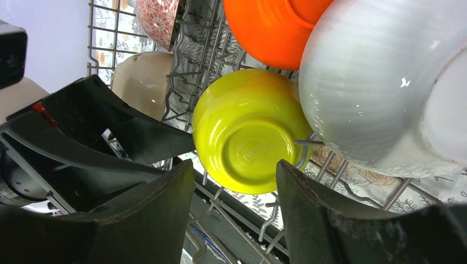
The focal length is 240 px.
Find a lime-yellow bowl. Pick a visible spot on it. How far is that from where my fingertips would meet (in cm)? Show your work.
Where the fingertips would meet: at (234, 164), depth ≈ 14.9 cm
Lime-yellow bowl: at (250, 123), depth ≈ 16.6 cm
Ahead = object depth − fingertip depth = 16.6 − 14.9 = 1.7 cm
Right of the fingertips ≈ 1.1 cm
Down from the fingertips ≈ -2.6 cm
Straight-line distance = √(ahead² + right² + down²) = √(1.7² + 1.1² + (-2.6)²) = 3.3 cm
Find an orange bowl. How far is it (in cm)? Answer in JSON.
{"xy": [271, 24], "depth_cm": 14.8}
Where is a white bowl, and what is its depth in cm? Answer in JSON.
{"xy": [138, 85], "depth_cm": 27.2}
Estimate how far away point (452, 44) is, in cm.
8.2
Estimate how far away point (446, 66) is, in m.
0.08
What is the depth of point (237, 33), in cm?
17.6
